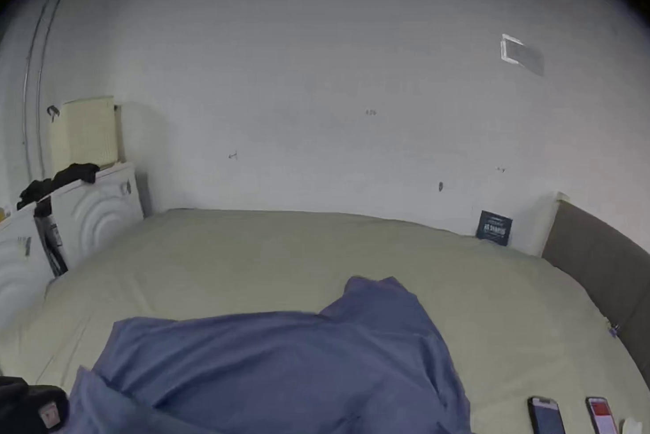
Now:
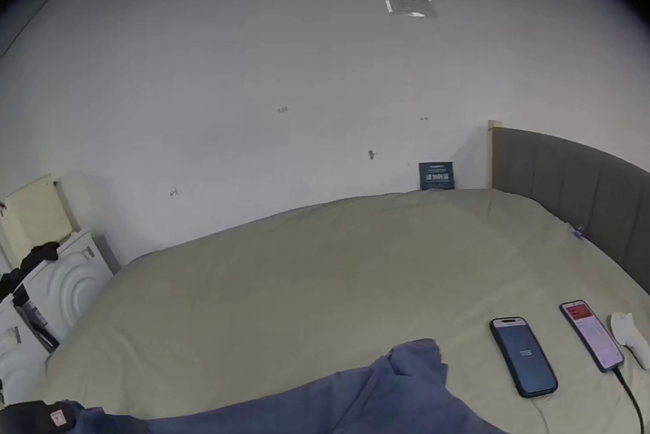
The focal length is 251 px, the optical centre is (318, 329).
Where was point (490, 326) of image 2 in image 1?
[528, 403]
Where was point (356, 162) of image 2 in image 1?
[423, 189]
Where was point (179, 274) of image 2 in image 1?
[215, 240]
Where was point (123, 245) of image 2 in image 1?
[163, 191]
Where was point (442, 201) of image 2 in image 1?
[495, 256]
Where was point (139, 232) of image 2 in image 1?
[183, 183]
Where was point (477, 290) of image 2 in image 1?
[521, 360]
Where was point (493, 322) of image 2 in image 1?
[532, 400]
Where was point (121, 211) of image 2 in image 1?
[171, 157]
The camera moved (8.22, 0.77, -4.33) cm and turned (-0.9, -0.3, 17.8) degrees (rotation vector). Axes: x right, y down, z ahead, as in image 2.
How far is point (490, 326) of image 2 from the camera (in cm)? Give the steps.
In image 1: (528, 403)
Lens distortion: too large to triangulate
Estimated depth ≈ 35.0 cm
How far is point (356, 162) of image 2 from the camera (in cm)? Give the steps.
In image 1: (423, 189)
Lens distortion: too large to triangulate
Estimated depth ≈ 95.5 cm
